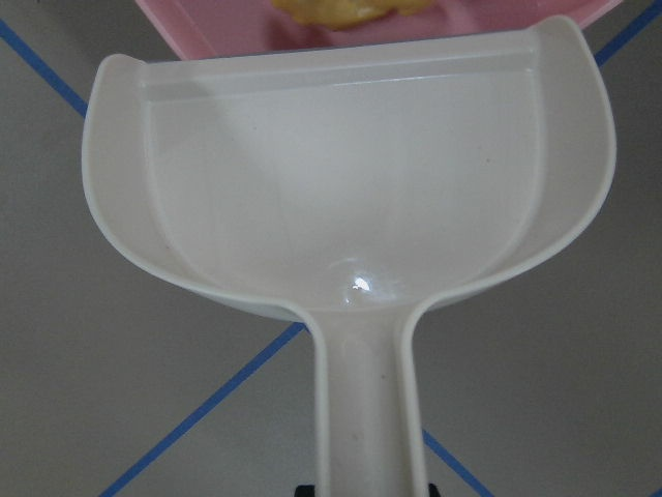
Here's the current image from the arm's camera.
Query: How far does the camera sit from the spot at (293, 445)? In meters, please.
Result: 0.47 m
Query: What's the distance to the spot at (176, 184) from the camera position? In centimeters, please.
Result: 23 cm
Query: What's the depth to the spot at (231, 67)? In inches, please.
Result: 9 in
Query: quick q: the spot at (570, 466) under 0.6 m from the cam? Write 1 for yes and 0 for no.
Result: 1
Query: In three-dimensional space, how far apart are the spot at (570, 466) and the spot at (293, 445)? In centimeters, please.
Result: 28 cm
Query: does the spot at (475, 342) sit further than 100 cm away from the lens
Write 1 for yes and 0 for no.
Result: 0
